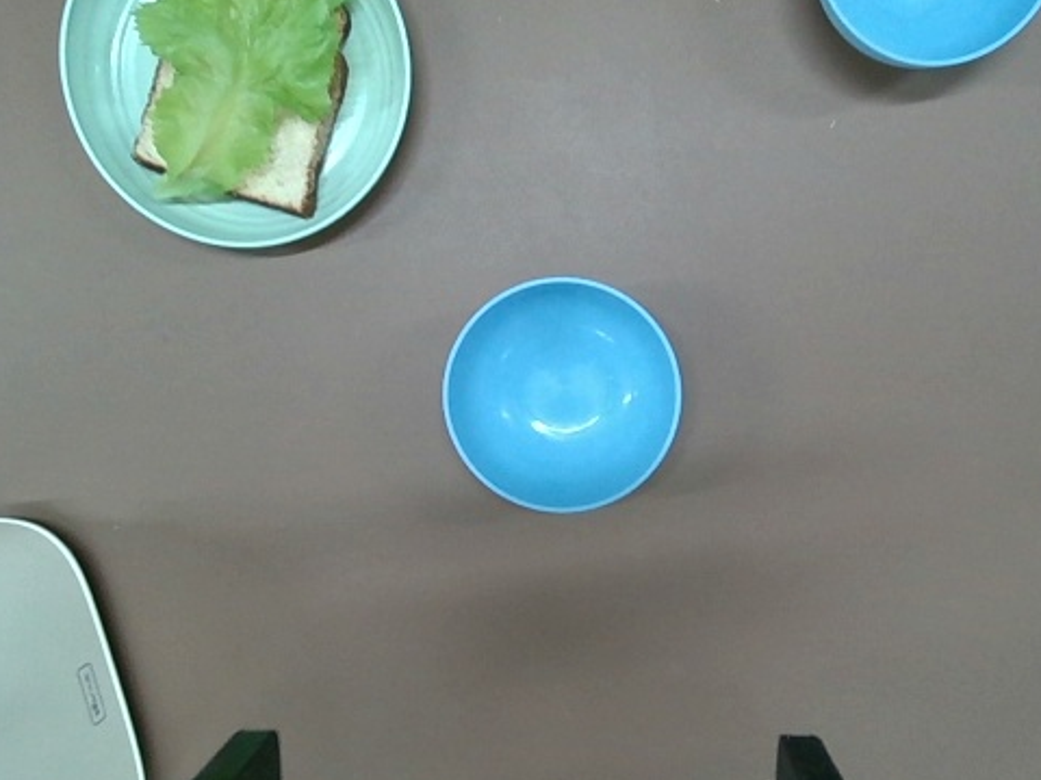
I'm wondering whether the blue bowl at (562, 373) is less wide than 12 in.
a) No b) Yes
b

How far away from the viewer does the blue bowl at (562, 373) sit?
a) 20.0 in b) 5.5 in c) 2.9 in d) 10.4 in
a

